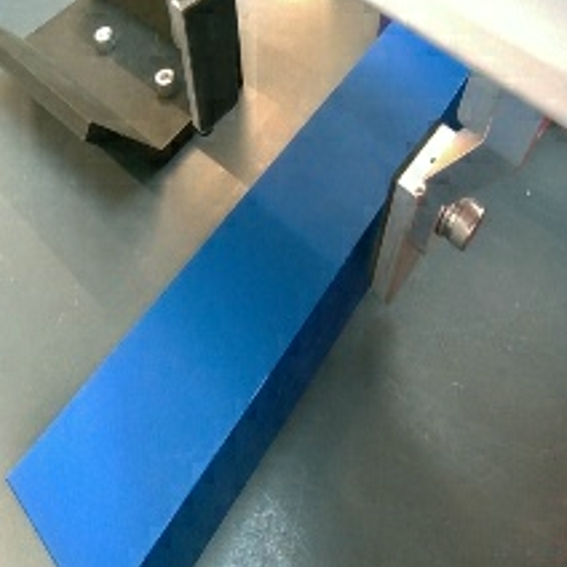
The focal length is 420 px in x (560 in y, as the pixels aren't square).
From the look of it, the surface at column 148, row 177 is 190 mm from the camera.
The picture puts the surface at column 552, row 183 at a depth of 181 mm.
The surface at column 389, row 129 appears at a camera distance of 145 mm.
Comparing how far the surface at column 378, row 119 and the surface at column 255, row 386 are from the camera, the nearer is the surface at column 255, row 386.
